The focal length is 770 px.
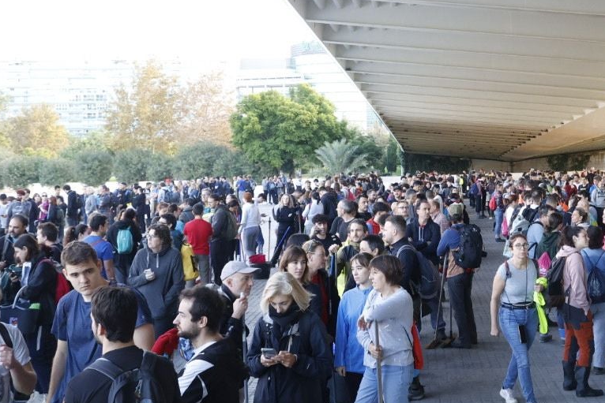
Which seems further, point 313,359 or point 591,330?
point 591,330

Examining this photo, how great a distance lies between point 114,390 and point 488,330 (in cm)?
843

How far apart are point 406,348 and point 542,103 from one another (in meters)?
22.0

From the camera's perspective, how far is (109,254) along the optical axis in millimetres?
8820

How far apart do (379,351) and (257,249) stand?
10735mm

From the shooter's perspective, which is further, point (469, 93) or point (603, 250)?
point (469, 93)

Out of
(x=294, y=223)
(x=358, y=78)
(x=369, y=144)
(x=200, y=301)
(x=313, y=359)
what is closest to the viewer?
(x=200, y=301)

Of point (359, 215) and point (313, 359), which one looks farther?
point (359, 215)

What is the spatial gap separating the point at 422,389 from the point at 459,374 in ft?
2.82

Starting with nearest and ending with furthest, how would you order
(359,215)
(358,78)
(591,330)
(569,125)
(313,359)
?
(313,359) < (591,330) < (359,215) < (358,78) < (569,125)

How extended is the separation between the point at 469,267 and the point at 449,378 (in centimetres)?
147

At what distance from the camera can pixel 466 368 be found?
860 cm

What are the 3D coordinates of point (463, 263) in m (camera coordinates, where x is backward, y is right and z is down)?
(-9.00, 1.91, 0.73)

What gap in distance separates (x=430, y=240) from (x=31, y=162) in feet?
160

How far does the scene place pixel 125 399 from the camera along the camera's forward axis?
3125 millimetres

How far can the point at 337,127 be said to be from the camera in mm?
65007

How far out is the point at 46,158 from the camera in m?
58.9

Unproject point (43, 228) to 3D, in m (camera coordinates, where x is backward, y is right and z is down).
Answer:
(-8.61, -2.64, 0.25)

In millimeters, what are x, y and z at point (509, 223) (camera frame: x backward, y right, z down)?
(-14726, 4053, 454)

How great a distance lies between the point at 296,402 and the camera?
14.9ft

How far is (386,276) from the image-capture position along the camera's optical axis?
5.14 metres

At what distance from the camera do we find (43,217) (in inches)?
850

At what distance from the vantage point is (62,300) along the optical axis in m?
5.05
